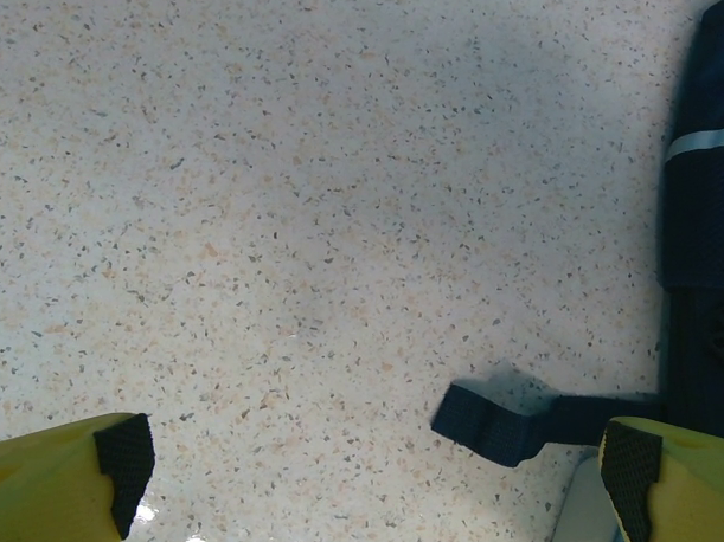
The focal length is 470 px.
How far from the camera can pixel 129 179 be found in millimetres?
220

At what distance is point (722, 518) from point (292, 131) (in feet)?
0.707

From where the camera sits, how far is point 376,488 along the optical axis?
0.721 ft

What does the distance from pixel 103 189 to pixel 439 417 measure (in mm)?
194

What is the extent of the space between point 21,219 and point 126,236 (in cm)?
4.7

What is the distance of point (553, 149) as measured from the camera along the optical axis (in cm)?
24.9

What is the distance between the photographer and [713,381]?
22.4cm

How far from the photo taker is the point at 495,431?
0.224m

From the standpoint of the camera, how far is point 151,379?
0.695 feet

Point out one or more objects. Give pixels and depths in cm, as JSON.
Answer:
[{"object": "speckled table", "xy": [283, 224], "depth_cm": 22.8}, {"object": "dark strap", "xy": [508, 424], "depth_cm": 22.4}]

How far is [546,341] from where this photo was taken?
0.781 feet

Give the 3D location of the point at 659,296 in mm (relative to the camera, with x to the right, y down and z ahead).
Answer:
(161, 14, 249)

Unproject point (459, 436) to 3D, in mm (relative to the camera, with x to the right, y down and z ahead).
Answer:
(47, 80, 224)

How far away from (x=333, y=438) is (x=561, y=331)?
12.8 centimetres

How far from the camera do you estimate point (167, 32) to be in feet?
0.751
